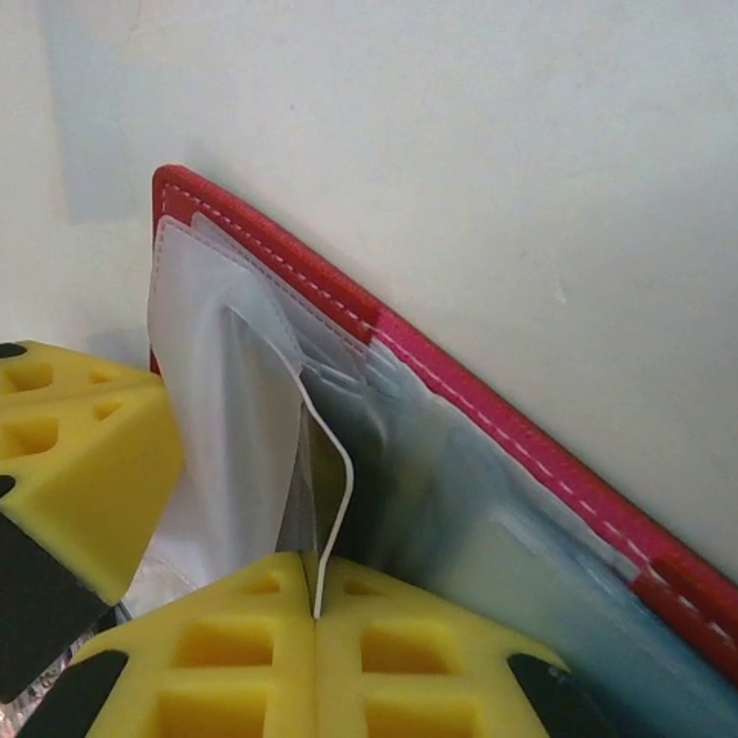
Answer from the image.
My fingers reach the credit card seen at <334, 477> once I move 0 centimeters right, 2 centimeters up and 0 centimeters forward.
